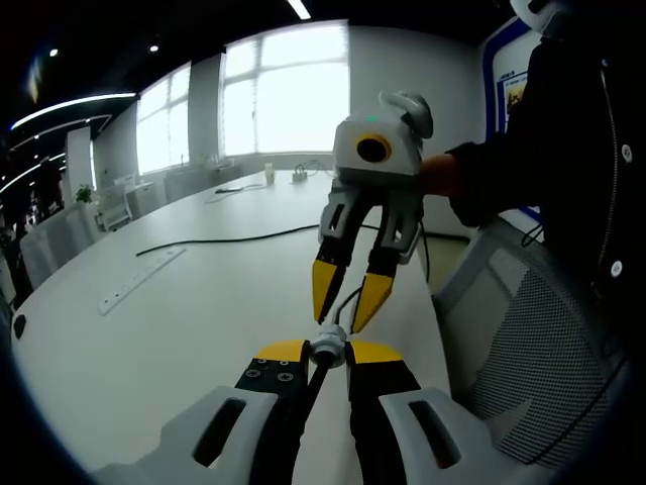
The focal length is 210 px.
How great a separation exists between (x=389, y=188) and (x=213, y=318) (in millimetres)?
295

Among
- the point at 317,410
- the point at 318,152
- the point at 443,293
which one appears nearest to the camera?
the point at 317,410

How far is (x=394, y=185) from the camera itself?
17.9cm

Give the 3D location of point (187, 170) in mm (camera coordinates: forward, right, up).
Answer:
(2229, -1820, 971)

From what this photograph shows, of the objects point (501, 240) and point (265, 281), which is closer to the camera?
point (501, 240)

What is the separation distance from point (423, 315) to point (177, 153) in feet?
12.80

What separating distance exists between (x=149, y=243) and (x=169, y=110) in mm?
3650

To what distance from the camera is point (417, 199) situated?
175mm

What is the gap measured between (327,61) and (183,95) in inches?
94.24

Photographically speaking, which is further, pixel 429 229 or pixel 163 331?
pixel 429 229

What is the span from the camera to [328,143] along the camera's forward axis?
7.232 feet

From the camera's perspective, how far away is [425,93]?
1.63 meters

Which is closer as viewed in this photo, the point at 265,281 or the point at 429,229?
the point at 265,281

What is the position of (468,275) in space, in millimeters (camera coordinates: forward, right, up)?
(275, 219, -47)

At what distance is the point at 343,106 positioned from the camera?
1.97m

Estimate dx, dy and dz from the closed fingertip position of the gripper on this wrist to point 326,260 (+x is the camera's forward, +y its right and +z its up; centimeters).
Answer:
(5.5, -0.4, 4.6)

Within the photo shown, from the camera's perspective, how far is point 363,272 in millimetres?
400

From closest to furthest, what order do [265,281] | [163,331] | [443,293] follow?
[163,331]
[443,293]
[265,281]

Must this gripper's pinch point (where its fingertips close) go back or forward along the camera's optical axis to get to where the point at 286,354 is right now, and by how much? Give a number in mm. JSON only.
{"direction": "back", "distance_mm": 25}

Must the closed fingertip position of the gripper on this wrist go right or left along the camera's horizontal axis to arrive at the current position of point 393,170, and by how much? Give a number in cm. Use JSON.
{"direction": "right", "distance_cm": 5.0}

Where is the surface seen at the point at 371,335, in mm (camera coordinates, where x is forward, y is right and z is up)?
(261, 60, -121)

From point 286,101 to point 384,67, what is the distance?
1.18 m

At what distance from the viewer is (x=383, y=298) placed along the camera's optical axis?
151mm

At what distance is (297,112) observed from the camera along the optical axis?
82.73 inches

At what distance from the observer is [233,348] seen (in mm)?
234

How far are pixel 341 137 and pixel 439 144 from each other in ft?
7.46

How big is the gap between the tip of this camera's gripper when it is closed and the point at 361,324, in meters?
0.04
